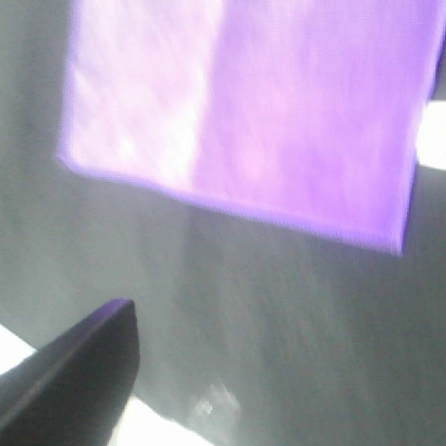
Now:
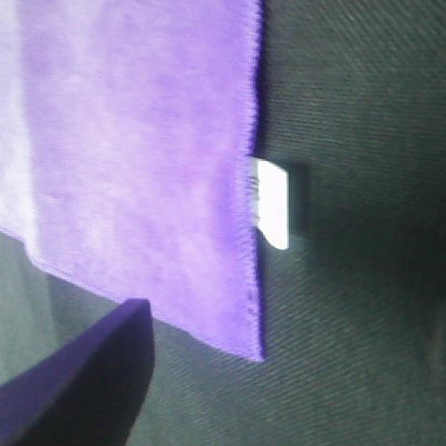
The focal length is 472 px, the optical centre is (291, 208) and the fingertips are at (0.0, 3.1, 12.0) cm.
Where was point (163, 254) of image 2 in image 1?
[325, 179]
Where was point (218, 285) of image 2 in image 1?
[376, 198]
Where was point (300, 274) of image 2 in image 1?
out of view
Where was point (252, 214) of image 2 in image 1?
[418, 146]
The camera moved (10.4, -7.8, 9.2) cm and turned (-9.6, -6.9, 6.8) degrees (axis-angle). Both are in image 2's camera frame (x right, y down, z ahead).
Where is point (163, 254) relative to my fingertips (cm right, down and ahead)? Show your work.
Same point in image 1: (325, 179)
Lens distortion: small
Without the rotation = (325, 179) rotated by (9.6, 6.9, -6.8) degrees = (376, 89)
Disparity in x = 376 − 163 = 213 px
Pixels from centre = 376 − 291 = 85 px
Depth = (focal length × move right − pixels from centre × move ahead) ÷ disparity = (472 × 10.4 − 85 × 9.2) ÷ 213 = (4908.8 − 782) ÷ 213 = 4126.8 ÷ 213 = 19.4 cm
Right of the camera = (x − centre x) × depth ÷ focal length = (163 − 291) × 19.4 ÷ 472 = -5.3 cm
Down from the camera = (y − centre y) × depth ÷ focal length = (254 − 208) × 19.4 ÷ 472 = 1.9 cm
Offset = (right, down, depth) − fingertips = (-5.3, 1.9, 19.4) − (0.0, 3.1, 12.0) = (-5.3, -1.2, 7.4) cm
Between the fingers? no
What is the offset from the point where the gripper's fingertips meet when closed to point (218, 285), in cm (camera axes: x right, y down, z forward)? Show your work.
Same point in image 1: (376, 198)
Lens distortion: small
Without the rotation = (376, 198) rotated by (9.6, 6.9, -6.8) degrees = (432, 102)
Disparity in x = 432 − 218 = 214 px
Pixels from centre = 432 − 291 = 141 px
Depth = (focal length × move right − pixels from centre × move ahead) ÷ disparity = (472 × 10.4 − 141 × 9.2) ÷ 214 = (4908.8 − 1297.2) ÷ 214 = 3611.6 ÷ 214 = 16.9 cm
Right of the camera = (x − centre x) × depth ÷ focal length = (218 − 291) × 16.9 ÷ 472 = -2.6 cm
Down from the camera = (y − centre y) × depth ÷ focal length = (285 − 208) × 16.9 ÷ 472 = 2.8 cm
Offset = (right, down, depth) − fingertips = (-2.6, 2.8, 16.9) − (0.0, 3.1, 12.0) = (-2.6, -0.3, 4.9) cm
Between the fingers? no
